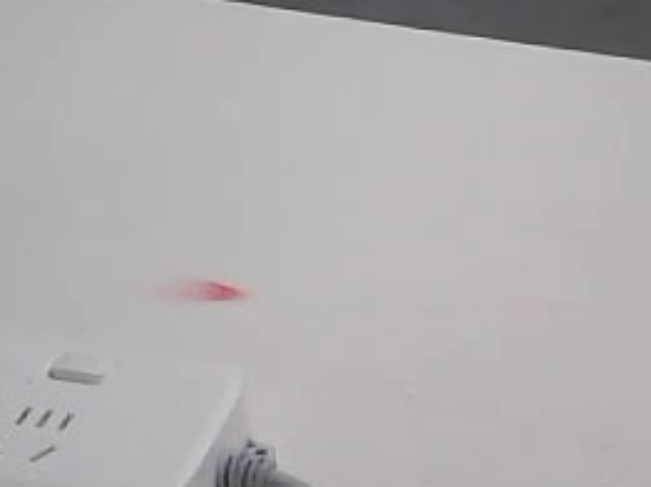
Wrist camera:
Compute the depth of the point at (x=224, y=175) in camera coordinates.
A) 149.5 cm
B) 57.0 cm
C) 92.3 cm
B
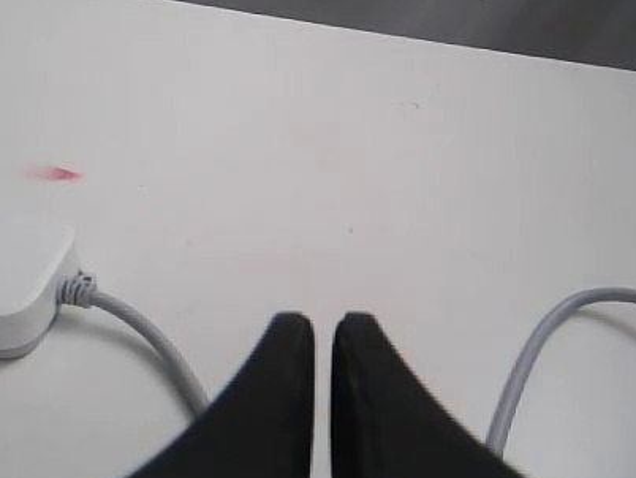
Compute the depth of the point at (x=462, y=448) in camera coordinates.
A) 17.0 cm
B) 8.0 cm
B
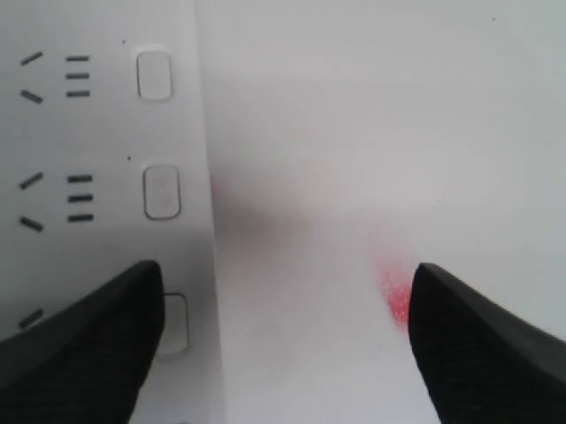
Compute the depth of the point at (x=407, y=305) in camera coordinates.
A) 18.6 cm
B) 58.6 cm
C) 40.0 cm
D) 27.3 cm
A
